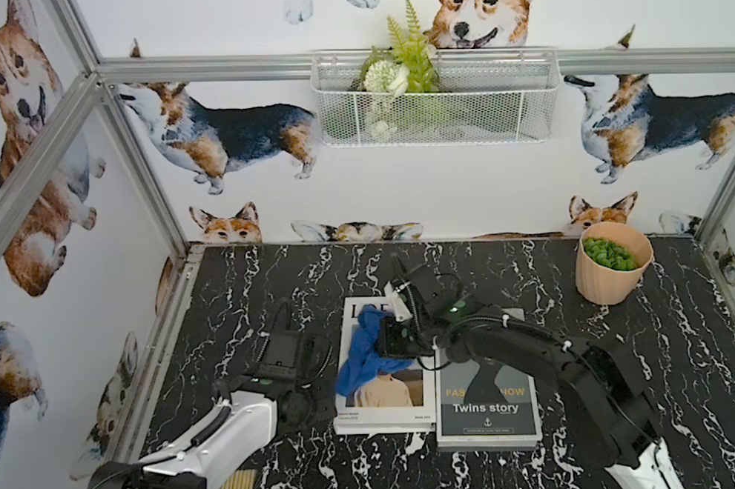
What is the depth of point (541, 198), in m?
1.21
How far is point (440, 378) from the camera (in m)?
0.97
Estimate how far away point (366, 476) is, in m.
0.90
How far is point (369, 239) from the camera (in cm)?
126.8
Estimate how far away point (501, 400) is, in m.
0.94
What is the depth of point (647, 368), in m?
1.03
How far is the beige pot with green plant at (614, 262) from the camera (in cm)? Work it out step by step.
Physical size ≈ 17.0 cm
Edges: (614, 221), (614, 304)
Apparent size = 304 − 221 = 83 px
Focal length ≈ 550 px
Depth = focal length × physical size ÷ apparent size = 550 × 17.0 ÷ 83 = 112.7 cm
